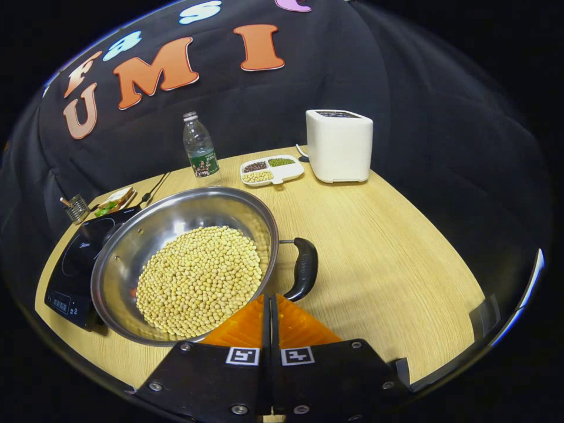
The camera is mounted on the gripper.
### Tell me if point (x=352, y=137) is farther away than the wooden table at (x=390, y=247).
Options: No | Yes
Yes

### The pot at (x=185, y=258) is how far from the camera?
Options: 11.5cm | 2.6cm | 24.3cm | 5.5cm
24.3cm

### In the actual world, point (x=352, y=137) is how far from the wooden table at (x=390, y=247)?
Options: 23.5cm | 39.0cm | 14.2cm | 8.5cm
23.5cm

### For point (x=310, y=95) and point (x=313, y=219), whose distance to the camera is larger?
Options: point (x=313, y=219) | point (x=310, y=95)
point (x=310, y=95)

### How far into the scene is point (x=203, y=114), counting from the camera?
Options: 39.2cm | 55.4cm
55.4cm

